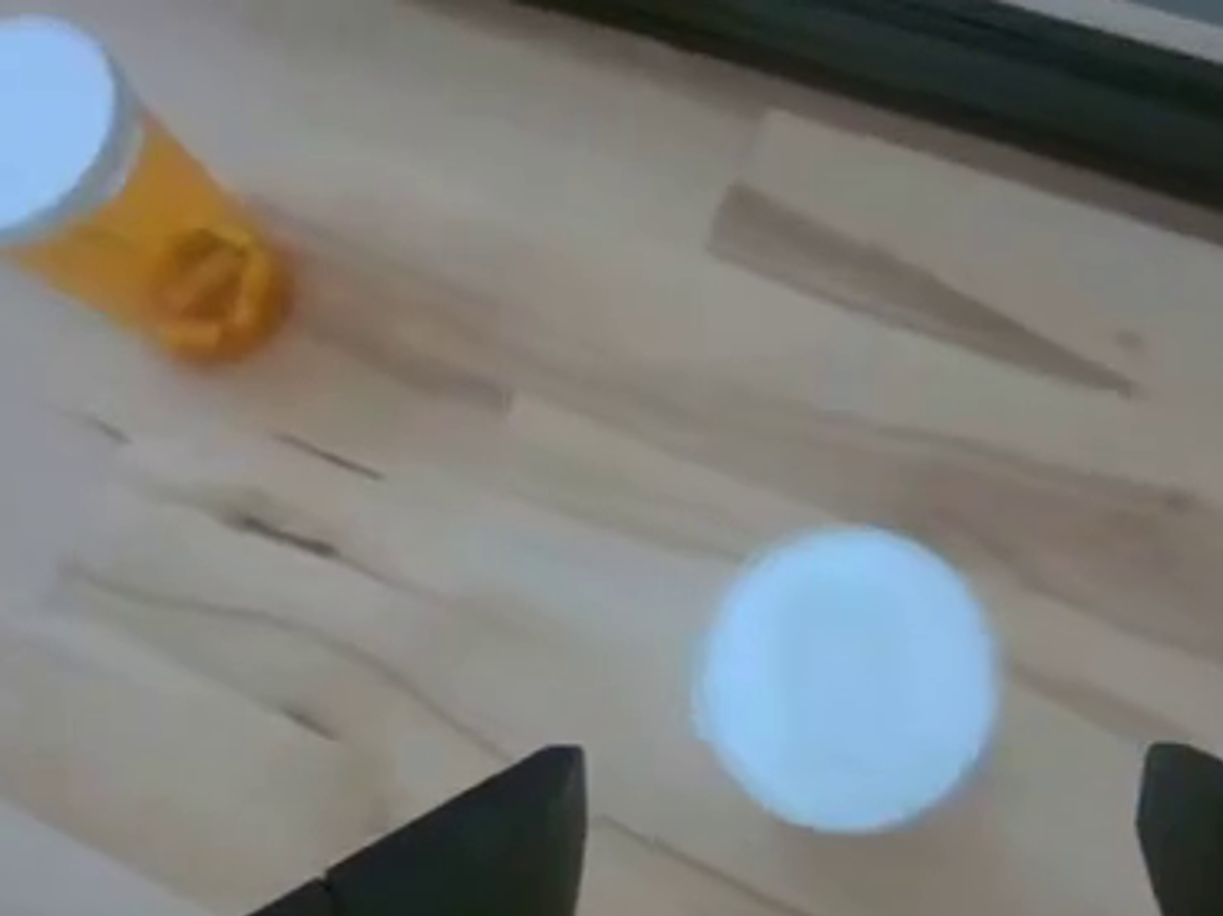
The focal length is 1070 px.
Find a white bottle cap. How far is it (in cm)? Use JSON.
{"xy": [847, 676], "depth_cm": 16.1}
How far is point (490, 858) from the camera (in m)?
0.078
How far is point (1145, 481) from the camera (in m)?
0.228
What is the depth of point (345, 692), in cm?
23.9
